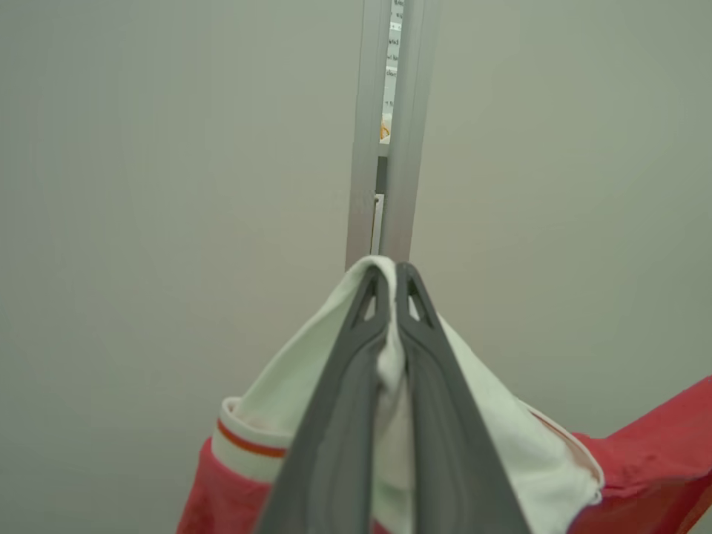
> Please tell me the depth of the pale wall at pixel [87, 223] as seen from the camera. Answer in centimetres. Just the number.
39.1
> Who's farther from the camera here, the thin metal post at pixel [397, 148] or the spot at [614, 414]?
spot at [614, 414]
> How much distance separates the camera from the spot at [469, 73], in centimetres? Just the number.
41.8
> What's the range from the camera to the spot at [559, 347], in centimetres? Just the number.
58.8
